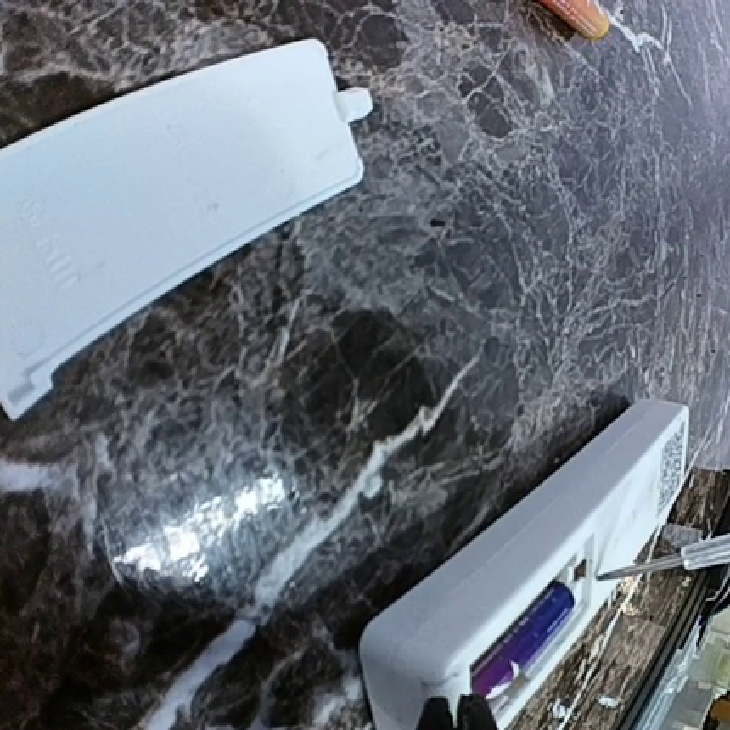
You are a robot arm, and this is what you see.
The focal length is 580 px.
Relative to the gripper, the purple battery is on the right.
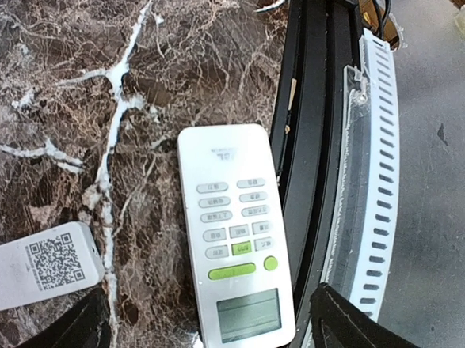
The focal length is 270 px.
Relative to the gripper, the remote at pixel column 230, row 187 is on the right.
